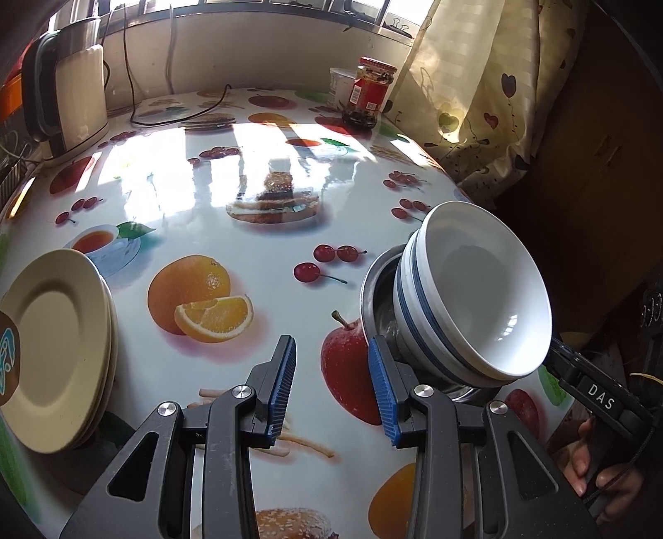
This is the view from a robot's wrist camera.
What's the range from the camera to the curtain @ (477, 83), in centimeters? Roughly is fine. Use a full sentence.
Relative to the camera, the curtain @ (477, 83) sits at a depth of 36 cm.

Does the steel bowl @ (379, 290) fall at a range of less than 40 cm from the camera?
Yes.

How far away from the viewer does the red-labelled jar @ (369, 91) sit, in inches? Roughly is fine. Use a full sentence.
The camera sees the red-labelled jar @ (369, 91) at a depth of 13 in.

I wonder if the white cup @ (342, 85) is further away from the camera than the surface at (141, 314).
Yes.

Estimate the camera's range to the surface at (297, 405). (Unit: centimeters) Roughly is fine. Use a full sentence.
The surface at (297, 405) appears at a camera distance of 14 cm.

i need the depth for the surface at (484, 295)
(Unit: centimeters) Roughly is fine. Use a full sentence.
The distance from the camera to the surface at (484, 295) is 16 cm.

